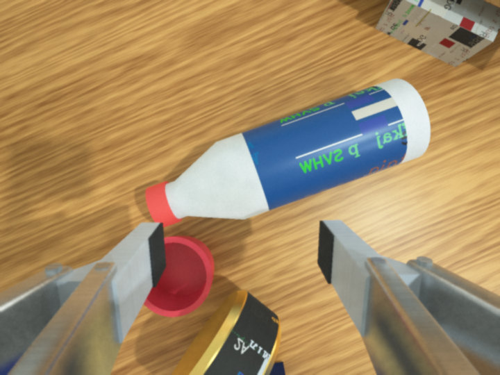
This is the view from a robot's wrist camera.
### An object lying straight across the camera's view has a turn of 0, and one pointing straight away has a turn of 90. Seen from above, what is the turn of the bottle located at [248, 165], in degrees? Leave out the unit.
20

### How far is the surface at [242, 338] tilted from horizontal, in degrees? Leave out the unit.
43

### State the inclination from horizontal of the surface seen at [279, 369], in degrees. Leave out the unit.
90

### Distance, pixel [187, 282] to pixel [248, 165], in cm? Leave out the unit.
11.0

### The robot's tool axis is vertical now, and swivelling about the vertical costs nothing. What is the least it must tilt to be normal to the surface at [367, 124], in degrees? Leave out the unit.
2

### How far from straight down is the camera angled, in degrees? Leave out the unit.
3

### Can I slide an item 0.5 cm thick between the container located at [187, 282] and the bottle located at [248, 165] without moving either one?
yes

